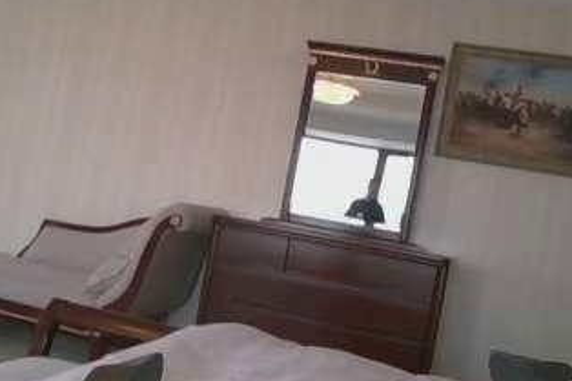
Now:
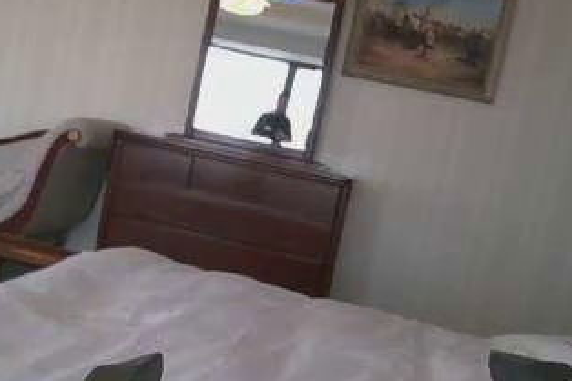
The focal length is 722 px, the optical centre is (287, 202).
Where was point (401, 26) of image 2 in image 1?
[494, 106]
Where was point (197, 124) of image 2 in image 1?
[293, 209]
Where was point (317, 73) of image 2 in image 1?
[408, 159]
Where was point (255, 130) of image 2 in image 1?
[349, 214]
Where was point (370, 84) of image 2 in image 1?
[464, 164]
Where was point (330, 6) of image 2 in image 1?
[421, 90]
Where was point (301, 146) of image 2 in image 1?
[395, 228]
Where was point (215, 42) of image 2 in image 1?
[308, 133]
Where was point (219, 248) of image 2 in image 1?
[316, 331]
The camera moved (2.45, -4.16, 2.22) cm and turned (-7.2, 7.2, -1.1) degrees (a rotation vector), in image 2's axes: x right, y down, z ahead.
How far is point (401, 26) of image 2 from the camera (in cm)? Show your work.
In image 1: (494, 106)
Lens distortion: small
With the camera's turn undone = (494, 106) rotated by (7.2, -7.2, 1.1) degrees = (405, 19)
Parallax in y = 19 - 26 = -7 px, too small to triangulate
Depth by eye ≈ 366.1 cm
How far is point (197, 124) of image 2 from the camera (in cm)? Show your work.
In image 1: (293, 209)
Lens distortion: small
With the camera's turn undone = (293, 209) rotated by (7.2, -7.2, 1.1) degrees = (202, 117)
Parallax in y = 117 - 124 = -7 px, too small to triangulate
Depth by eye ≈ 376.7 cm
